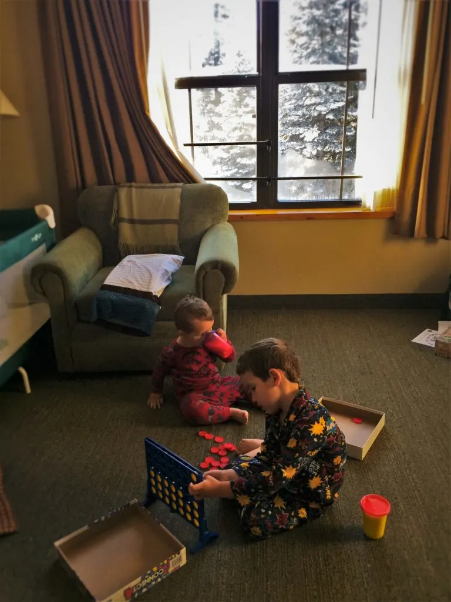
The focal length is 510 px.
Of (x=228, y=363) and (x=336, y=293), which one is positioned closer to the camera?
(x=228, y=363)

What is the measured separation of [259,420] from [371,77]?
2.12 meters

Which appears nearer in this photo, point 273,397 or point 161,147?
point 273,397

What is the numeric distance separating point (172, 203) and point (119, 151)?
0.51 metres

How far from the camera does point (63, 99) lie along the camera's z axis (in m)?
3.02

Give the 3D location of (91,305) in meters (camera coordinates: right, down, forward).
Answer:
(-0.65, 0.02, 2.46)

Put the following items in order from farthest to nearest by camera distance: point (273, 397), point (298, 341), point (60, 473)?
point (298, 341)
point (60, 473)
point (273, 397)

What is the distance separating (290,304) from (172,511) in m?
1.98

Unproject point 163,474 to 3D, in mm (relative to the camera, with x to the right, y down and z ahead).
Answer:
(-199, 556, 1641)

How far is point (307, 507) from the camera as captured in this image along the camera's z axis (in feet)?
5.35

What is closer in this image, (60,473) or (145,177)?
(60,473)

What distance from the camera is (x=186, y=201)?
9.77ft

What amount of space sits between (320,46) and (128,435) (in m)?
2.50

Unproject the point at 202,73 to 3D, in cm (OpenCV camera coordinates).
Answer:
(-14, -140, 316)

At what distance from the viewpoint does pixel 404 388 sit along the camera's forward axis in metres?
2.41

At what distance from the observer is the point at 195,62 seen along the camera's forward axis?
313 centimetres

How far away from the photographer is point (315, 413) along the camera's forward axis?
146 cm

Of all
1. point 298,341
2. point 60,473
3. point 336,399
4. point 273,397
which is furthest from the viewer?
point 298,341

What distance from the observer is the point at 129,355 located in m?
2.52

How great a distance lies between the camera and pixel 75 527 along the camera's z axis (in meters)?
1.69

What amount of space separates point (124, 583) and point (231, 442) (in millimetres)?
727

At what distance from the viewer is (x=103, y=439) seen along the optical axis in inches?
83.5

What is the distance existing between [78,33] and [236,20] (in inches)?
36.3
